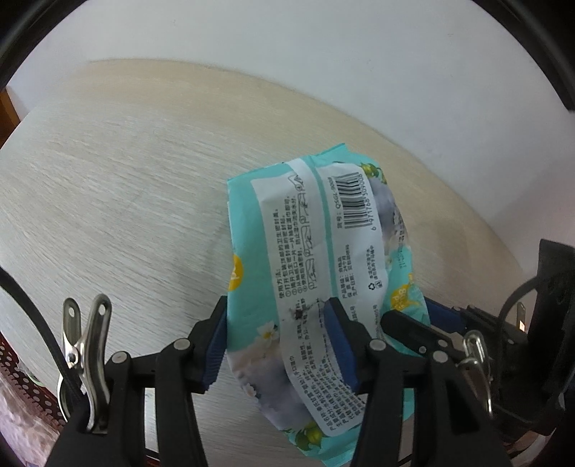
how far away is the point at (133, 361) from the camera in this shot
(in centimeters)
approximately 6.7 cm

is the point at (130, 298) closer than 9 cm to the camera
no

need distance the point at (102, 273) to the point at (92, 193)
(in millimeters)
approximately 107 mm

